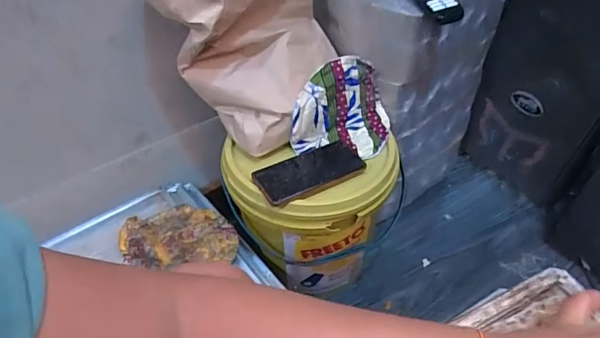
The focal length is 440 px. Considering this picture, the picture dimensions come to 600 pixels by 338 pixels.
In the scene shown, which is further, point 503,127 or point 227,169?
point 503,127

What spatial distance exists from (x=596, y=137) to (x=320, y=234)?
53.7 centimetres

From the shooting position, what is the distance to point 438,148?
0.936 metres

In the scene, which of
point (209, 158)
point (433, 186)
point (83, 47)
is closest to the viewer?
point (83, 47)

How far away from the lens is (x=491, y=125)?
956 millimetres

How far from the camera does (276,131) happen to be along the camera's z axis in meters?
0.673

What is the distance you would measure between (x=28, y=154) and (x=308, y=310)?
0.555 m

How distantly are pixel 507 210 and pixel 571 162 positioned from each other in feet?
0.566

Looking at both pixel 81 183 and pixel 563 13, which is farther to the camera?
pixel 563 13

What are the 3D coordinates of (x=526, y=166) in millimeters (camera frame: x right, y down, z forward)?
(503, -6, 960)

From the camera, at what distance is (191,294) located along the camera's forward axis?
0.279 m

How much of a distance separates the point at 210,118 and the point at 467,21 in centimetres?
48.4

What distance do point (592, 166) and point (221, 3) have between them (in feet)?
2.285

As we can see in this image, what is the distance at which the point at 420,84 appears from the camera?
0.742 metres

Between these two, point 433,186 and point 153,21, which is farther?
point 433,186

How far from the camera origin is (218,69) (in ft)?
2.109

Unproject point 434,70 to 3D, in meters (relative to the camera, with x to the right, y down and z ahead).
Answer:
(0.228, -0.167, 0.736)

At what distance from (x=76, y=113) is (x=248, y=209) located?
0.948 feet

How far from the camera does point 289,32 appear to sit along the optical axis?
652 millimetres

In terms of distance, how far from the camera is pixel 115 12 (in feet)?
1.944

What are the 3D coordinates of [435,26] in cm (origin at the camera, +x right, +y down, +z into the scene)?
(19.7, -20.5, 62.9)

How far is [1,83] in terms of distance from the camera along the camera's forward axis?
0.582m

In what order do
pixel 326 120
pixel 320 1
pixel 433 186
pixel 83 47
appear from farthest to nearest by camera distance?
1. pixel 433 186
2. pixel 320 1
3. pixel 326 120
4. pixel 83 47
